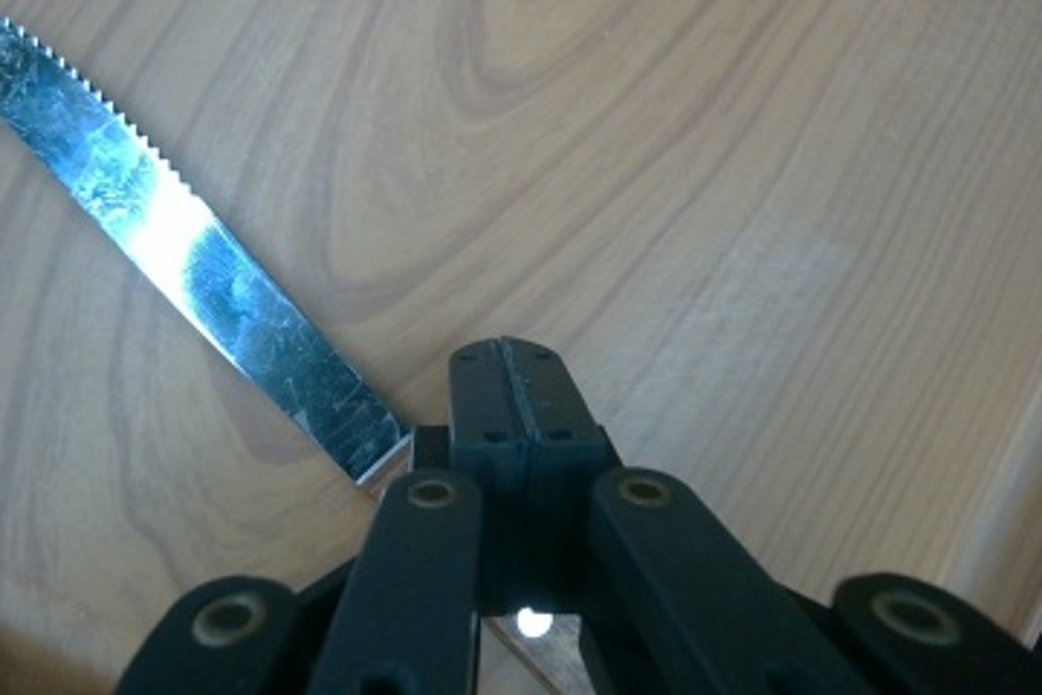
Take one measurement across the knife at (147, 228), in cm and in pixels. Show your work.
Real size ≈ 1.5 cm
Endpoints: (124, 250), (190, 190)
Size in the image = √((190 − 124)² + (250 − 190)²) = 89 px
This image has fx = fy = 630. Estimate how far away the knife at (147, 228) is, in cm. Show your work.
Depth = focal length × real size / size in the image = 630 × 1.5 / 89 = 10.6 cm
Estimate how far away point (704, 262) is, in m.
0.120
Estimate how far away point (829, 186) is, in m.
0.123
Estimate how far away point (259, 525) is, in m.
0.110
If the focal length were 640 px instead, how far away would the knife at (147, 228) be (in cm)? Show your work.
Depth = focal length × real size / size in the image = 640 × 1.5 / 89 = 10.8 cm
